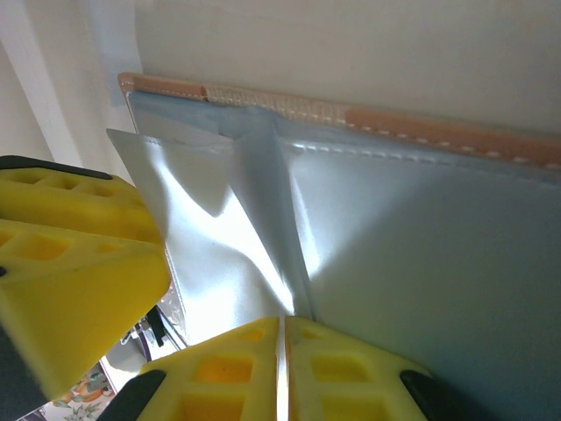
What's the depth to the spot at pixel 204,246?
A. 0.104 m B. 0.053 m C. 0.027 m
A.
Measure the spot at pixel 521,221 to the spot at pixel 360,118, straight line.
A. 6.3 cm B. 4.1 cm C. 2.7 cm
C.
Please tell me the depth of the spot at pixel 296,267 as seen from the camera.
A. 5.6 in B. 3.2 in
B.
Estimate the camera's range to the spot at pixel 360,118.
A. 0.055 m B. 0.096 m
A.
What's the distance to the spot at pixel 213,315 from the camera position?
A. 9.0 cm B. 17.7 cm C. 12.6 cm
C.
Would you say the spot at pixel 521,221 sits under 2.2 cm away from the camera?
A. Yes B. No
B.
